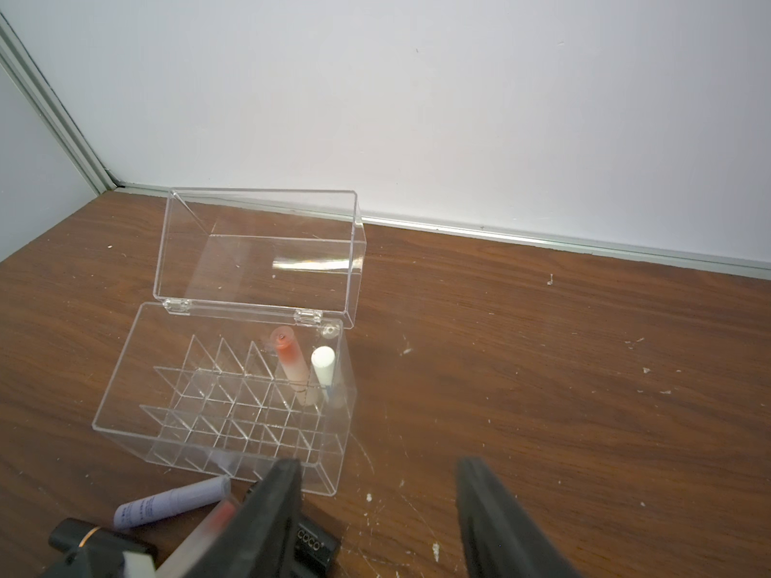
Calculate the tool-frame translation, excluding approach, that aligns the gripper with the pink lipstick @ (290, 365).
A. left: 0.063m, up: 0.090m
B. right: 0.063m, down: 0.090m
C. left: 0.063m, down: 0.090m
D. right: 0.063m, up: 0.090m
C.
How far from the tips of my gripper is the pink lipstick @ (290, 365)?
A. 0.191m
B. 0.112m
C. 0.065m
A.
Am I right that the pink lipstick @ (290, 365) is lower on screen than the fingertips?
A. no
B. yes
A.
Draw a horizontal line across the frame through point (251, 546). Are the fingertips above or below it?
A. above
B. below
A.
